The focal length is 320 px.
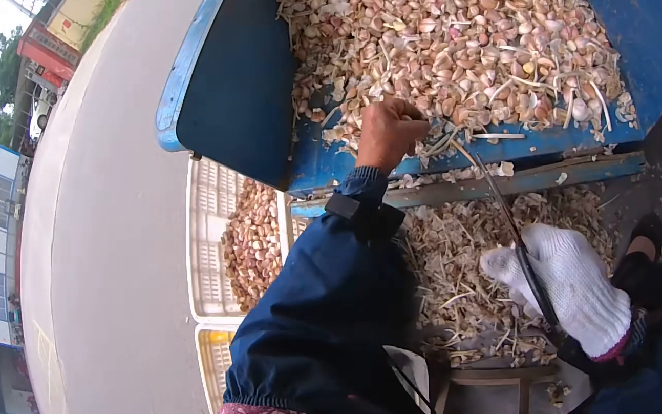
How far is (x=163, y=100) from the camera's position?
1.470 feet

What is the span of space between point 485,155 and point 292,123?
379 mm

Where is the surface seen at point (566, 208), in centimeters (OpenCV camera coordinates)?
(56.1, 1.6, 60.6)

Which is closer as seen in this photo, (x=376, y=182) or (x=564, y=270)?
(x=564, y=270)

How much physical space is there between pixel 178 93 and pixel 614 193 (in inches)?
37.70

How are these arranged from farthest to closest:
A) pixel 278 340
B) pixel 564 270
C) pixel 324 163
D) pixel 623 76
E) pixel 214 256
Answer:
pixel 214 256 > pixel 324 163 > pixel 623 76 > pixel 278 340 > pixel 564 270

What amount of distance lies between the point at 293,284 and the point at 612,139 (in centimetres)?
45.5

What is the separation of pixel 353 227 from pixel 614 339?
0.902 ft

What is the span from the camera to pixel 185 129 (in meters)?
0.407

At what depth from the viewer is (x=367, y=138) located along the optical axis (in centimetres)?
36.8

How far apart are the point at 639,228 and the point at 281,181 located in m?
0.846

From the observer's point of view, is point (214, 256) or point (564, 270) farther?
point (214, 256)

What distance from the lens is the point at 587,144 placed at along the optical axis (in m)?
0.320

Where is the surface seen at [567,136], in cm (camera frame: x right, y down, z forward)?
(32.2, -9.2, 33.5)

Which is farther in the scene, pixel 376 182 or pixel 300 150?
pixel 300 150

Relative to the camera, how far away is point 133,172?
1.926m

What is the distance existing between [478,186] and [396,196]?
0.420 feet

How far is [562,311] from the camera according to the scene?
18.0cm

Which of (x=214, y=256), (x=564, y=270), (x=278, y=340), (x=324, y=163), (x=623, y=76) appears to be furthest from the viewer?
(x=214, y=256)

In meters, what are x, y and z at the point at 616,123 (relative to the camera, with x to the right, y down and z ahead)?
(0.399, -0.110, 0.295)

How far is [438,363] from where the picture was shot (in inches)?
26.90

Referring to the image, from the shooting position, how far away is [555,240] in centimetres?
20.8

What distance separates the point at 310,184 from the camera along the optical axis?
56.1 cm
